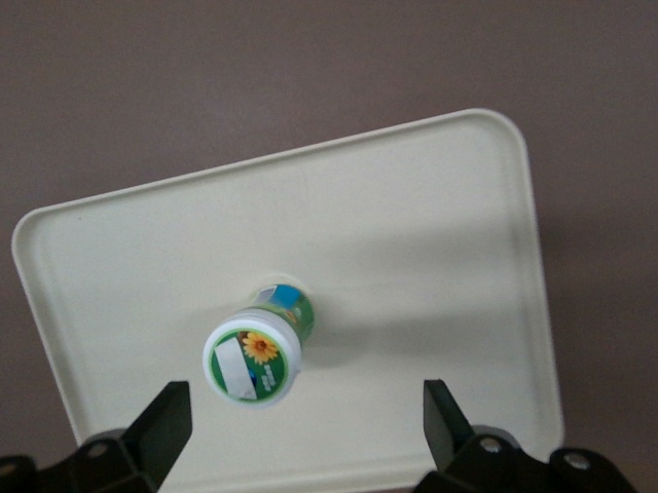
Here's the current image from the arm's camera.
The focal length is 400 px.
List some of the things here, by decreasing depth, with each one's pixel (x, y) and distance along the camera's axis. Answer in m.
1. white plastic tray: [414, 245], 0.286 m
2. white and green bottle: [252, 359], 0.225 m

